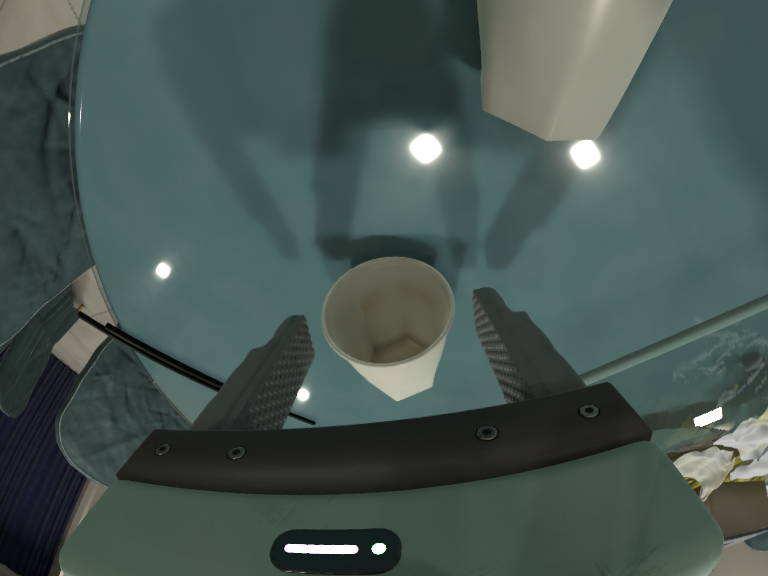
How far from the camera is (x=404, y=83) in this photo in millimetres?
139

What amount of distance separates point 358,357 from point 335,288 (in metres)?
0.050

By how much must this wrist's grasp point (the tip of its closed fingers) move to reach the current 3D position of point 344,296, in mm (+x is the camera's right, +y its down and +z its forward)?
(-25, -13, 22)

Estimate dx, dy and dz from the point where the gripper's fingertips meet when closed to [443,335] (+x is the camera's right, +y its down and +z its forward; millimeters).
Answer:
(24, 4, -15)

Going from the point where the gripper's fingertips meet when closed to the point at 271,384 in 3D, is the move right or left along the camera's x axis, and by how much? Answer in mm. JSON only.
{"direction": "left", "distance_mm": 45}

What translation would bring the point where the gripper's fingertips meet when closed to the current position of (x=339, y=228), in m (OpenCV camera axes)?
(-0.027, -0.050, 0.014)

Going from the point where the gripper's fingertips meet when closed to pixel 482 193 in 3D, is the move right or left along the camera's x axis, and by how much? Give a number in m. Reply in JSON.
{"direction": "right", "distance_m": 0.043}

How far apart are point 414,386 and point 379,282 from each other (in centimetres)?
6.3

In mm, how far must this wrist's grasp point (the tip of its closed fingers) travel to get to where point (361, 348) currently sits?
52

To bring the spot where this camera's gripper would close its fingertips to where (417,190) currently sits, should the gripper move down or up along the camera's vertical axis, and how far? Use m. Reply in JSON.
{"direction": "up", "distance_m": 0.065}

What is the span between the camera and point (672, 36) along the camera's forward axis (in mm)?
94

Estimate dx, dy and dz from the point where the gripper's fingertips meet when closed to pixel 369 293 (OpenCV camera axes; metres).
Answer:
(-0.012, -0.015, 0.034)

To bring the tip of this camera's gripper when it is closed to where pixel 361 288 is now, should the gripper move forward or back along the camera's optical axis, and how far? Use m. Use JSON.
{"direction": "forward", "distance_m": 0.029}

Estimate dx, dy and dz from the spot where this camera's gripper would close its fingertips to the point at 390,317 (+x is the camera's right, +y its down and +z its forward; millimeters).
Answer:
(1, 1, 51)

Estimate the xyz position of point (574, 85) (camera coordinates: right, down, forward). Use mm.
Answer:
(52, -55, 82)

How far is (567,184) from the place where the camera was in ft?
0.507

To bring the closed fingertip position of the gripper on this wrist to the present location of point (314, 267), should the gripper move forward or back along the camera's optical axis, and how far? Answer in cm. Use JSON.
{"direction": "forward", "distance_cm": 3.9}

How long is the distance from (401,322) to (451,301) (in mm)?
66

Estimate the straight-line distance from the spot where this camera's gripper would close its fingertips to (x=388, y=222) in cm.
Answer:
5.2

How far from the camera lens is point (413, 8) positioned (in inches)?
4.54
